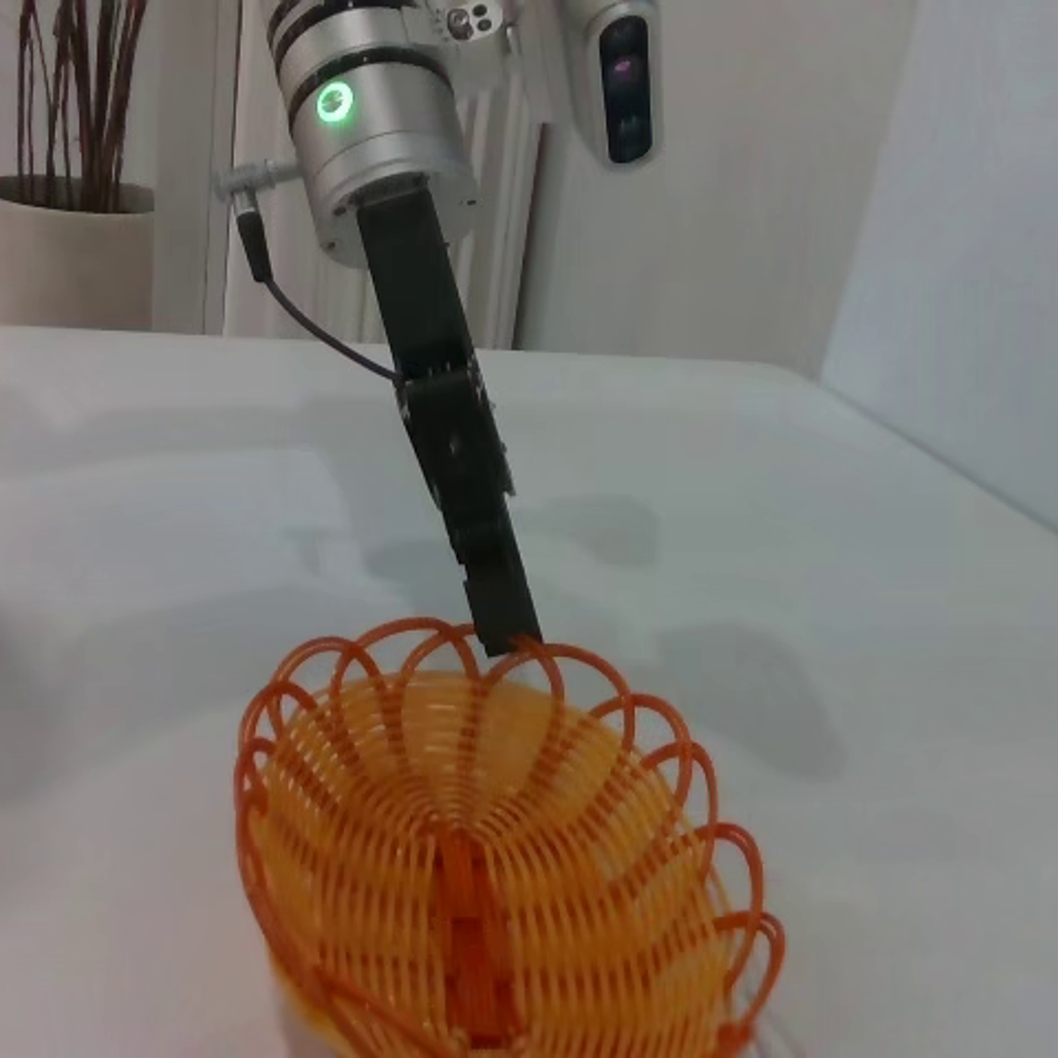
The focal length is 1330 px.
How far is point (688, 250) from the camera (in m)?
1.330
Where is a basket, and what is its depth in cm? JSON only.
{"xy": [481, 876], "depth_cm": 37.4}
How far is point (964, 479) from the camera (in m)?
0.774
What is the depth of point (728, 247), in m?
1.246
